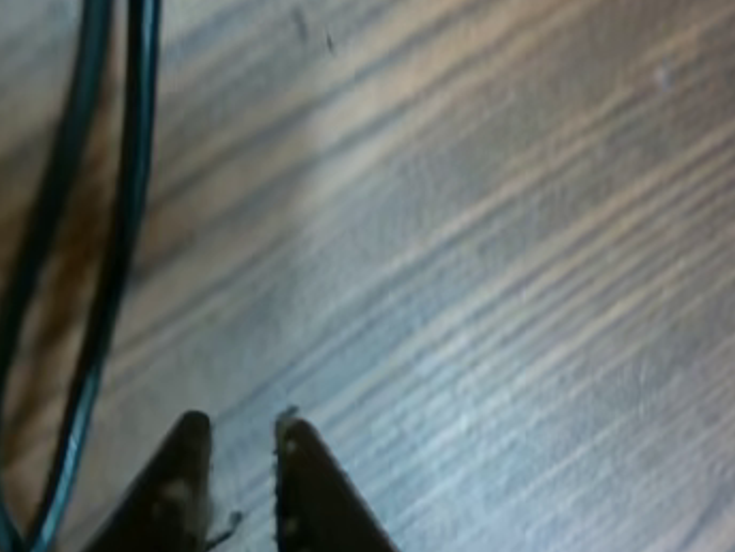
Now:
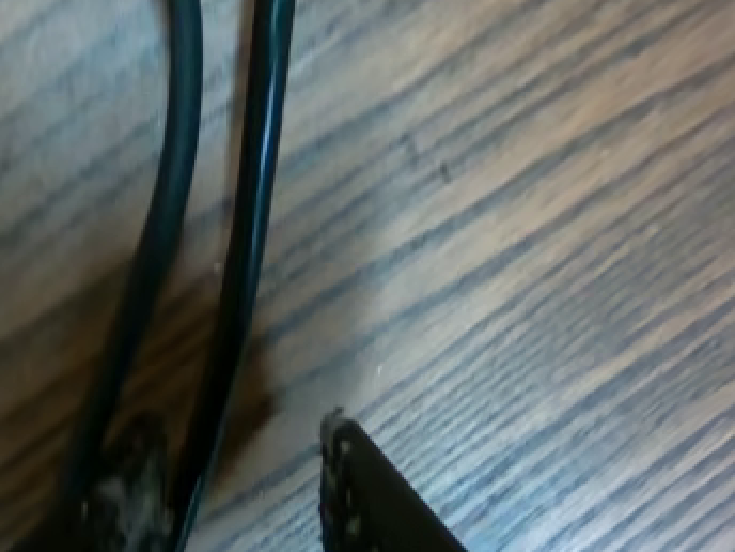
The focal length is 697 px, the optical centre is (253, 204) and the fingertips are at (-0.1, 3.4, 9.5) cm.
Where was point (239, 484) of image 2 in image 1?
[154, 310]
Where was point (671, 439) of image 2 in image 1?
[518, 272]
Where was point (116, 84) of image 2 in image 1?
out of view
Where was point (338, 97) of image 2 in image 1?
out of view
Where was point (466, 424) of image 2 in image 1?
[349, 264]
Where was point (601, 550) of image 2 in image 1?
[457, 362]
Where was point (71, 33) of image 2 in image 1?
out of view
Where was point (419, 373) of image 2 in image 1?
[308, 221]
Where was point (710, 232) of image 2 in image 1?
[561, 97]
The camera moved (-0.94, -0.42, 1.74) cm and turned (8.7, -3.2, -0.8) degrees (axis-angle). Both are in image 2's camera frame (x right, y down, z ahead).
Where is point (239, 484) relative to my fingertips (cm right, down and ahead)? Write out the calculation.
Same point in image 1: (154, 310)
Lens distortion: small
With the camera's turn undone = (154, 310) rotated by (-8.7, 3.2, 0.8) degrees = (188, 419)
Shift in y = 419 - 484 = -65 px
Pixels from centre = 419 - 204 = 215 px
Depth = (focal length · move down - pixels from centre · move ahead) / shift = (697 · (-0.42) - 215 · 1.74) / (-65) = (-292.74 - 374.1) / (-65) = -666.84 / (-65) = 10.3 cm
Right of the camera = (x - centre x) · depth / focal length = (239 - 253) · 10.3 / 697 = -0.2 cm
Down from the camera = (y - centre y) · depth / focal length = (484 - 204) · 10.3 / 697 = 4.1 cm
Offset = (right, down, depth) - fingertips = (-0.2, 4.1, 10.3) - (-0.1, 3.4, 9.5) = (-0.1, 0.7, 0.8) cm
If I closed now, would that point be between the fingertips? maybe
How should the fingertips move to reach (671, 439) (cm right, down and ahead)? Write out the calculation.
Same point in image 1: (518, 272)
Lens distortion: small
With the camera's turn undone = (518, 272) rotated by (-8.7, 3.2, 0.8) degrees = (570, 389)
Shift in x = 570 - 671 = -101 px
Pixels from centre = 570 - 253 = 317 px
Depth = (focal length · move right - pixels from centre · move ahead) / shift = (697 · (-0.94) - 317 · 1.74) / (-101) = (-655.18 - 551.58) / (-101) = -1206.76 / (-101) = 11.9 cm
Right of the camera = (x - centre x) · depth / focal length = (671 - 253) · 11.9 / 697 = 7.1 cm
Down from the camera = (y - centre y) · depth / focal length = (439 - 204) · 11.9 / 697 = 4.0 cm
Offset = (right, down, depth) - fingertips = (7.1, 4.0, 11.9) - (-0.1, 3.4, 9.5) = (7.2, 0.6, 2.4) cm
If I closed now, would that point be between the fingertips? no
